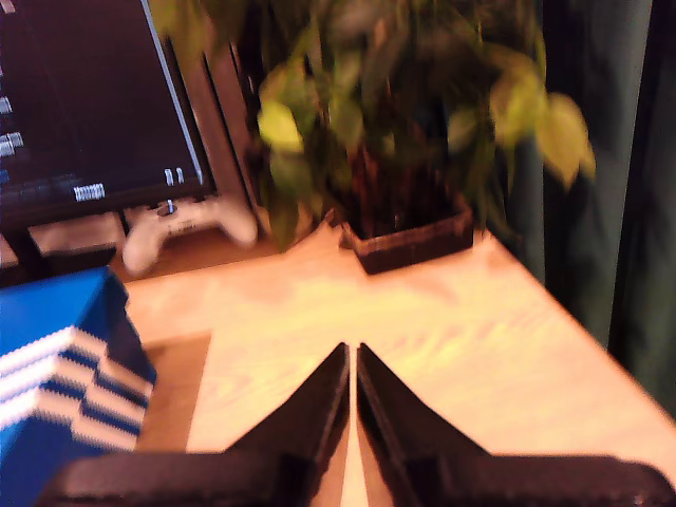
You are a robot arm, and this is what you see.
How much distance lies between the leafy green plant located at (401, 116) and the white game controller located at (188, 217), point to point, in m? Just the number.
0.292
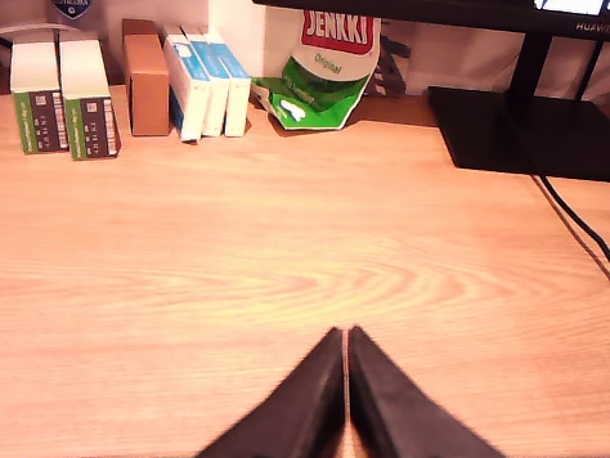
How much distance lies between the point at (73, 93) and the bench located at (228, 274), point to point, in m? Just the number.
0.184
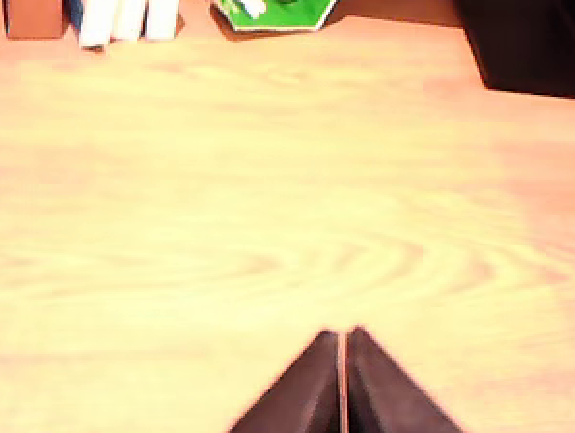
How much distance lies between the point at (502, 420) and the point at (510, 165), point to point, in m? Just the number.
0.169
